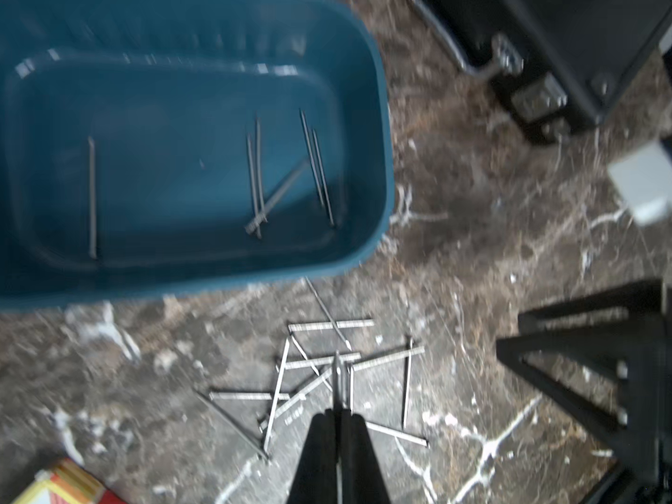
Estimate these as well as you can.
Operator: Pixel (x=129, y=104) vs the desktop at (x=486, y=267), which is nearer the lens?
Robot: pixel (x=129, y=104)
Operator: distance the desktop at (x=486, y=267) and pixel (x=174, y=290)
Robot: 26.3 cm
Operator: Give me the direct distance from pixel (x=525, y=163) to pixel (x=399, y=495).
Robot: 31.4 cm
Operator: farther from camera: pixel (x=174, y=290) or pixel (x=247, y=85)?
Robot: pixel (x=247, y=85)
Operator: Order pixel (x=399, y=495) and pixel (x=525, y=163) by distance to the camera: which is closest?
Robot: pixel (x=399, y=495)
